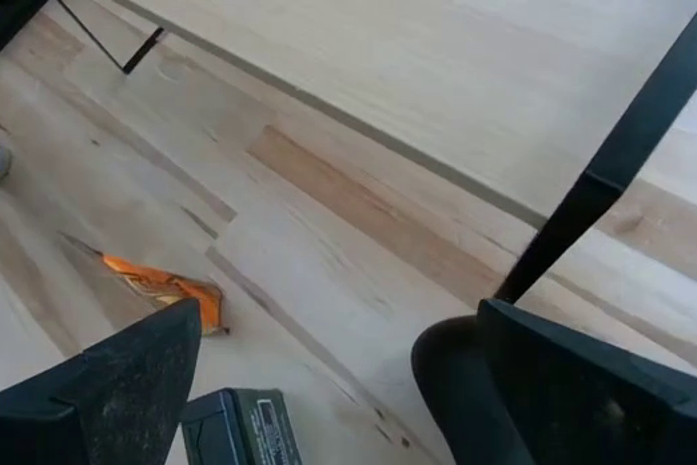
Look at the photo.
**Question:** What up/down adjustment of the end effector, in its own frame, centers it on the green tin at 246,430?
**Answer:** down: 10.7 cm

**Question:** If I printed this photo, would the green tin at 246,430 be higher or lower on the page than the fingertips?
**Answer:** lower

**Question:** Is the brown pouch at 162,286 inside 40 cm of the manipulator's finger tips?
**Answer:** yes

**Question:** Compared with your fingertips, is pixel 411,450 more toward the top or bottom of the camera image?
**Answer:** bottom

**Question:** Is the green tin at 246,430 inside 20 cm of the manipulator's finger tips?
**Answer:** yes

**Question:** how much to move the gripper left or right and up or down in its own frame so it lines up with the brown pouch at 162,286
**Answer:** left: 9.8 cm, then down: 6.5 cm

